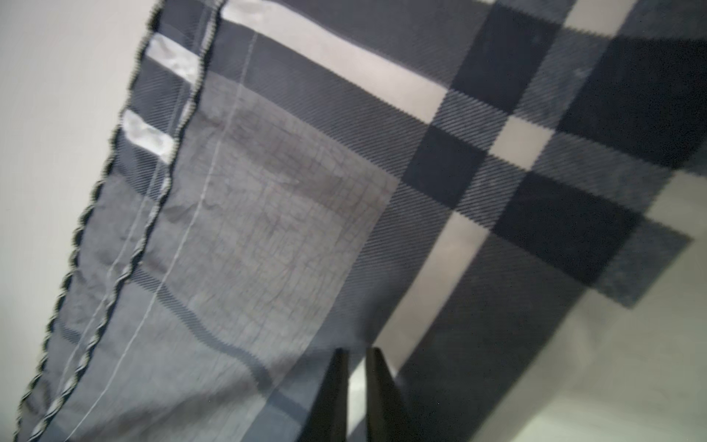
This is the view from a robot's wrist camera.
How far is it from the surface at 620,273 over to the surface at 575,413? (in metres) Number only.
0.048
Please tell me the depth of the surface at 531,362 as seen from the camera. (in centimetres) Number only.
8.8
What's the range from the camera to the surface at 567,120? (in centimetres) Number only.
7.9
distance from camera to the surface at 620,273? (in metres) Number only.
0.078
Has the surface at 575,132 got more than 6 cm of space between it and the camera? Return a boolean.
true
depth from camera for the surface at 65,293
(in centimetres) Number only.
15.4
